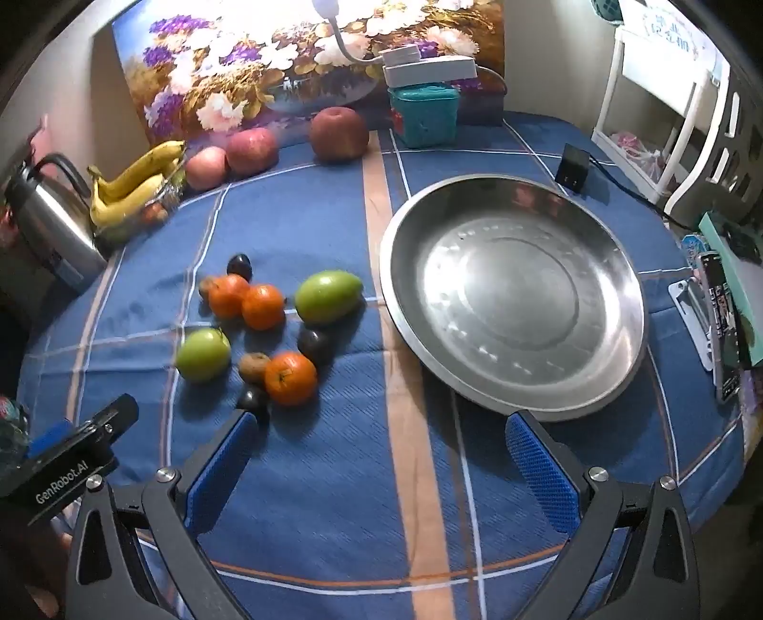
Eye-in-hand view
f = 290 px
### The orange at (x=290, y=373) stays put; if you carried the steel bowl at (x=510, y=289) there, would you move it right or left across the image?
left

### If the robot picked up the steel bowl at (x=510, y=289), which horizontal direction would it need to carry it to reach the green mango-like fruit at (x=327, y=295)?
left

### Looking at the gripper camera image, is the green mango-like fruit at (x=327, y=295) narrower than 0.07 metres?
yep

